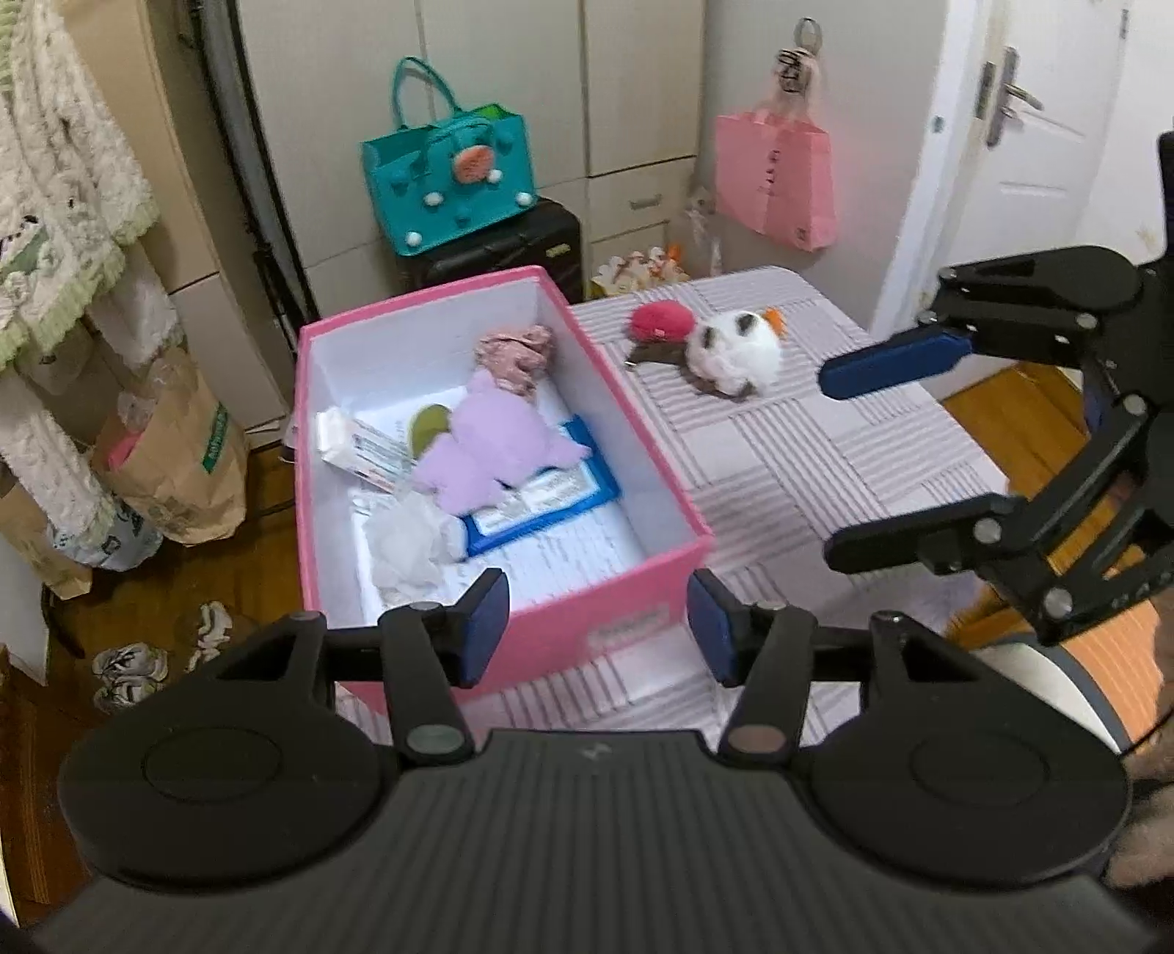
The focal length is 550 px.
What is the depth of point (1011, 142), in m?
0.74
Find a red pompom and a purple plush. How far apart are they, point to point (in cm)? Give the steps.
Red pompom: at (658, 319), depth ≈ 51.1 cm
Purple plush: at (499, 442), depth ≈ 37.9 cm
Gap across the image ≈ 17.6 cm
Depth gap = 51.1 - 37.9 = 13.2 cm
Total distance = √(gap across the image² + depth gap²) = √(17.6² + 13.2²) = 22.0 cm
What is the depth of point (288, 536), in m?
1.15
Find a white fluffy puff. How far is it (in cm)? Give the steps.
Pixel: (731, 349)
Opposite edges: (686, 359), (781, 347)
Span in the image = √((781 - 686)² + (359 - 347)²) = 96 px
True span ≈ 8.5 cm
Distance from the camera = focal length · true span / span in the image = 550 · 8.5 / 96 = 48.7 cm
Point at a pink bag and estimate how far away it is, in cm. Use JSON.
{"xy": [772, 160], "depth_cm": 101.1}
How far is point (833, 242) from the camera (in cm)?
103.6
